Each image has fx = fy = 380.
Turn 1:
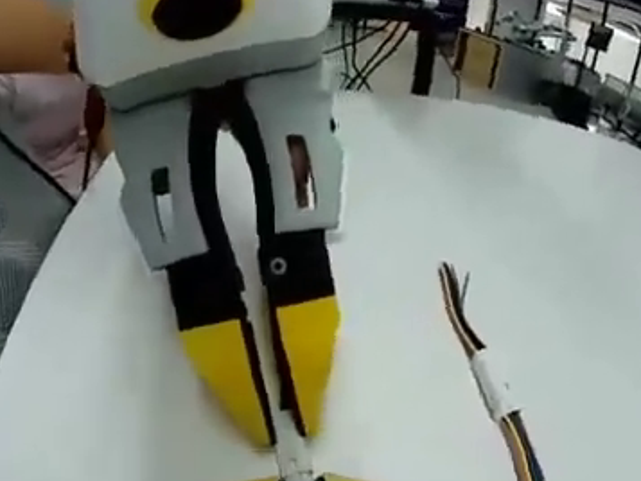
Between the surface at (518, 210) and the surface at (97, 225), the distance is 32cm.
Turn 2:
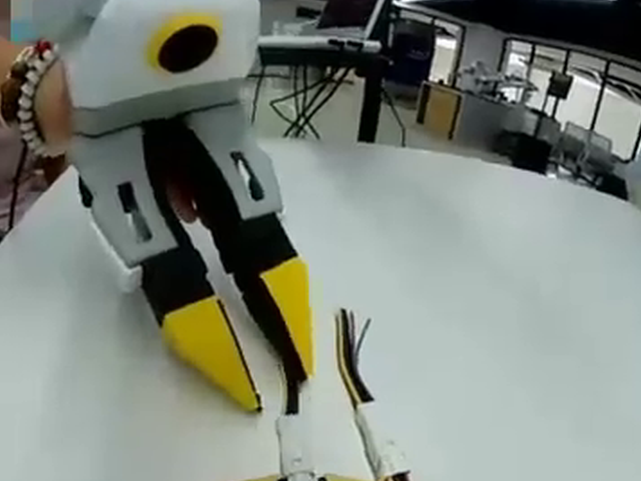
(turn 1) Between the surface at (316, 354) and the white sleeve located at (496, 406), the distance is 8cm.
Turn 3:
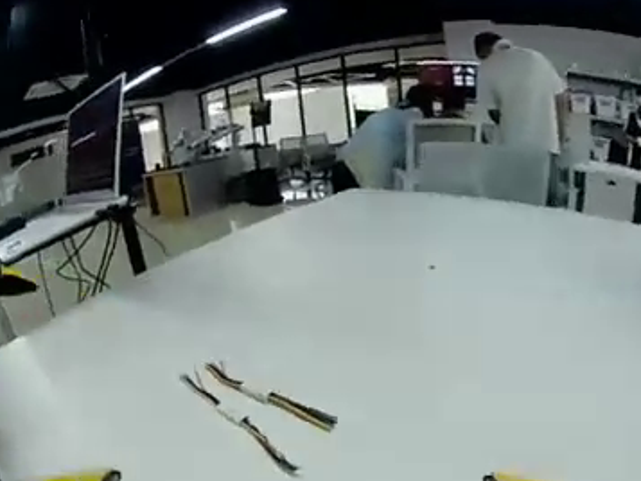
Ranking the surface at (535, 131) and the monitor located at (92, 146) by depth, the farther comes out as the surface at (535, 131).
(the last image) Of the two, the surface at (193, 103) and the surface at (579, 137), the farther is the surface at (193, 103).
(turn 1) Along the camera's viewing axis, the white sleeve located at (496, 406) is 13cm out.
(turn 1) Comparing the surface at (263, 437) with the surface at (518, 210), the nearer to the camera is the surface at (263, 437).
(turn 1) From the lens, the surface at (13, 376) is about 13cm away.
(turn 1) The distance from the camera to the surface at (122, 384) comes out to 14cm.
